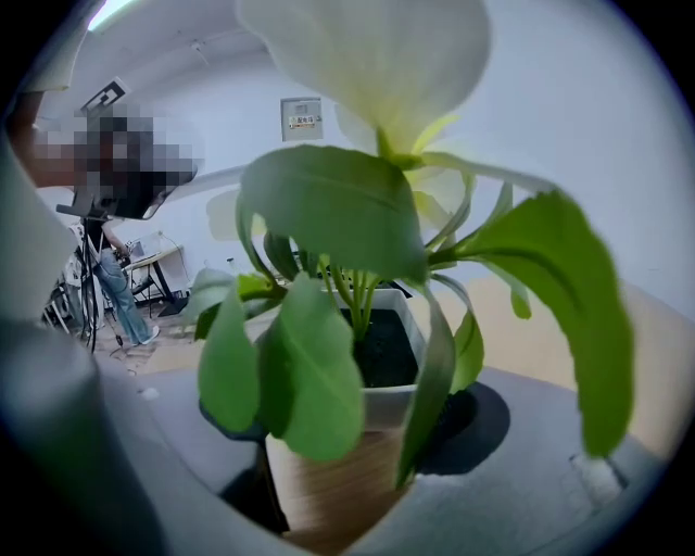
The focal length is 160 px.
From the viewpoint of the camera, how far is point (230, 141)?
1211 millimetres

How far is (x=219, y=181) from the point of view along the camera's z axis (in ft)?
4.426

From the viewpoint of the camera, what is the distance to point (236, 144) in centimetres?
124.4

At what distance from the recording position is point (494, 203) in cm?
55.2

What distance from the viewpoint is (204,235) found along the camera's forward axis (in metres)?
1.499

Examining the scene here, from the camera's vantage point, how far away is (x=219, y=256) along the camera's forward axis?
1.658 meters

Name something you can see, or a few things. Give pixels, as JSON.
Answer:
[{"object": "pot", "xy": [345, 462]}]

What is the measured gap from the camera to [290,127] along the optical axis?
4.384 feet

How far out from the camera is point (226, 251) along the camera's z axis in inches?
65.73
